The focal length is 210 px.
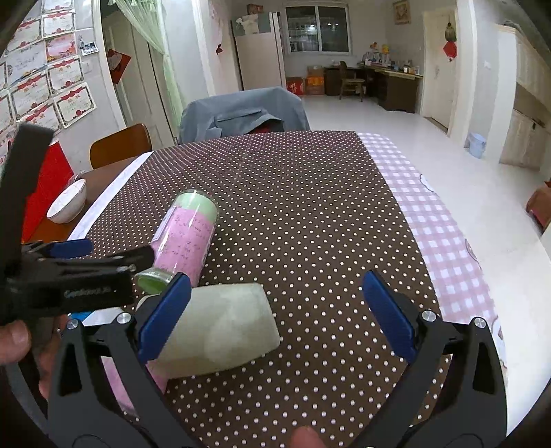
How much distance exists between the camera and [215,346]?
124 mm

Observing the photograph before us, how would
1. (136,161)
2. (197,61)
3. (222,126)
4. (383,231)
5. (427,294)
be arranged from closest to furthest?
(427,294)
(383,231)
(136,161)
(222,126)
(197,61)

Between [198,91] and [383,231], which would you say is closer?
[383,231]

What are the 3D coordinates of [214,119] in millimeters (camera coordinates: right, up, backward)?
(-238, 360, -732)

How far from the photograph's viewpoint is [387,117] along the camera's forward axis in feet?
8.877

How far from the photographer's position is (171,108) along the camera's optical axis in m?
1.830

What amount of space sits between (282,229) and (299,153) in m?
0.214

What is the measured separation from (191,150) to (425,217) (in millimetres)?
556

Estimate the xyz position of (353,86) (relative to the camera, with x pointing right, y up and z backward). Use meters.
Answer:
(1.549, 2.572, -3.552)

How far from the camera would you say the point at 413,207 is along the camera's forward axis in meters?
0.279

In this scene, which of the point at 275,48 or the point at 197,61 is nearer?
the point at 197,61

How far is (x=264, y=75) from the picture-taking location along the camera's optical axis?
3.009 metres

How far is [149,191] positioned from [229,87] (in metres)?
2.634

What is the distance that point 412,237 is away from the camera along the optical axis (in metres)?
0.237

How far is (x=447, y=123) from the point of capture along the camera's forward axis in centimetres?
236.9

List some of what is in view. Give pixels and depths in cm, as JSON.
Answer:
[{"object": "pink checked cloth", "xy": [434, 221], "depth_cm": 25.4}, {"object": "pale green cup", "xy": [220, 331], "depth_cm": 12.8}, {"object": "grey jacket", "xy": [245, 114], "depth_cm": 72.3}, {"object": "jar", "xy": [184, 241], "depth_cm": 20.5}]

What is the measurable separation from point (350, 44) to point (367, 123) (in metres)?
2.595

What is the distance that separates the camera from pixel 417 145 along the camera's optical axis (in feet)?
6.450
